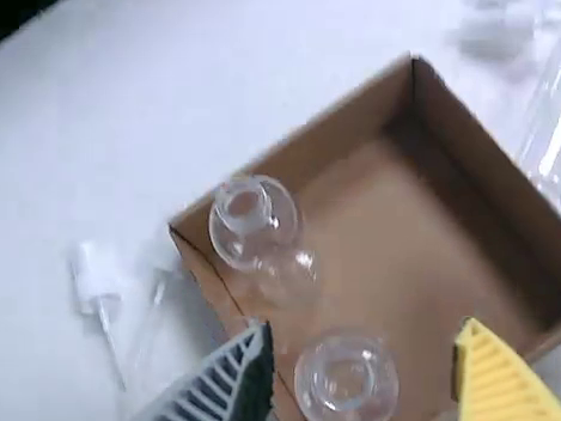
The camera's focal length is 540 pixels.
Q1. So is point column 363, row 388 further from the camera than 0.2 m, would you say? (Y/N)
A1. Y

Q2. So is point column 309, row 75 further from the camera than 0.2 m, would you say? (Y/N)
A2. Y

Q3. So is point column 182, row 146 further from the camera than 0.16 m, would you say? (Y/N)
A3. Y

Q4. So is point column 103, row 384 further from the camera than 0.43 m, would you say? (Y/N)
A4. N

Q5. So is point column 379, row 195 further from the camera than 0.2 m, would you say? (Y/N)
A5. Y

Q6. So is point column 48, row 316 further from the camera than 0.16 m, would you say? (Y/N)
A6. Y

